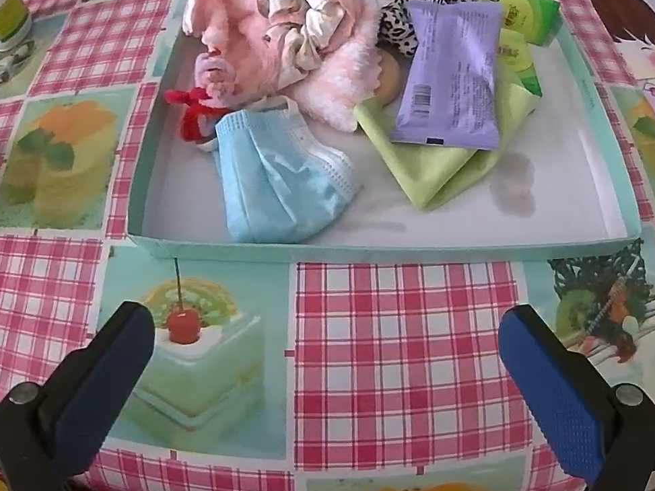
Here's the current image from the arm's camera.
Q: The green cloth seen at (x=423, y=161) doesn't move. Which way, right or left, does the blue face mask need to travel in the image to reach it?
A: right
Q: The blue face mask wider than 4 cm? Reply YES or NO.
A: YES
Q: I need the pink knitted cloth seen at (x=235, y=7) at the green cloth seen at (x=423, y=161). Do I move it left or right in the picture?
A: right
